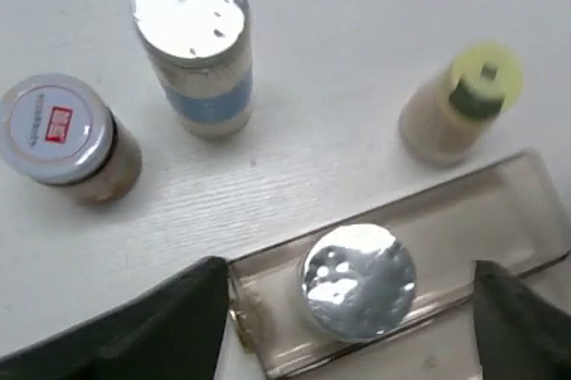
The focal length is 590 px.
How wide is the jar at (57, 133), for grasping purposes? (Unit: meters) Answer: 0.060 meters
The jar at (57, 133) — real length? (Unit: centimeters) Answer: 9.9 centimeters
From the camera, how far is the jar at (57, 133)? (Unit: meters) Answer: 0.330 meters
